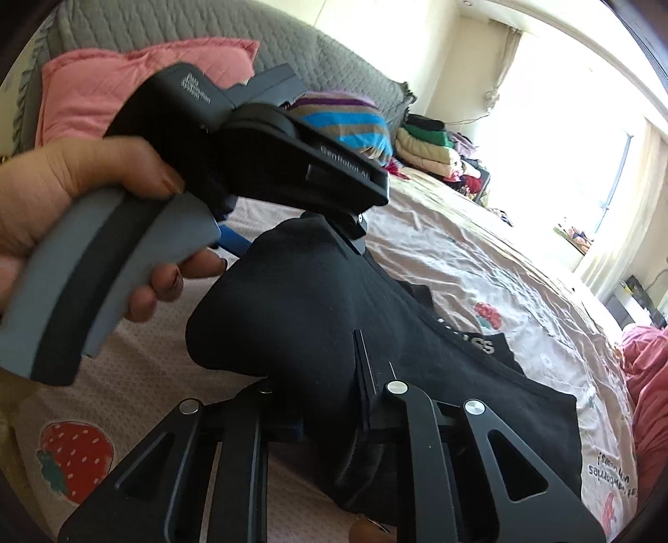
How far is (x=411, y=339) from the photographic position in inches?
8.74

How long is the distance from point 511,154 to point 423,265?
8.680 ft

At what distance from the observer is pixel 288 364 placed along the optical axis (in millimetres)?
78

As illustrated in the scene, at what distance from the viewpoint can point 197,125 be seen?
0.239 feet

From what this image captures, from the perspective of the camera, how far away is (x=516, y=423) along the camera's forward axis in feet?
0.53

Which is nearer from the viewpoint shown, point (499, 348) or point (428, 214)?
point (499, 348)

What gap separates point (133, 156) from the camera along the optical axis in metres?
0.07

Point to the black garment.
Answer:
(334, 317)

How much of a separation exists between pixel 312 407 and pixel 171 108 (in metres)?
0.12

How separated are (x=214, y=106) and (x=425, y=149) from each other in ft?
6.23

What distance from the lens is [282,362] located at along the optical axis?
7.8 cm

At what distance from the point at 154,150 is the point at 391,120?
5.878 ft

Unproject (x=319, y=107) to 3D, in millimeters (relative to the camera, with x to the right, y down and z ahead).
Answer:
(-40, -533, 693)

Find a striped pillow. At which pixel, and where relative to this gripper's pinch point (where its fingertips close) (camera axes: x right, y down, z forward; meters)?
[350,125], offset (0.062, -0.540, 0.629)

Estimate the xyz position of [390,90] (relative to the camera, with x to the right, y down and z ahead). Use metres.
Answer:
(0.389, -1.234, 1.363)

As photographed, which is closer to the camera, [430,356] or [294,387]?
[294,387]

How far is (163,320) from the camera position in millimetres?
167

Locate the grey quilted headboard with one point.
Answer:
(166, 29)

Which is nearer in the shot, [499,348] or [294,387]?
[294,387]

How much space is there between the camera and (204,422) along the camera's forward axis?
6.2cm
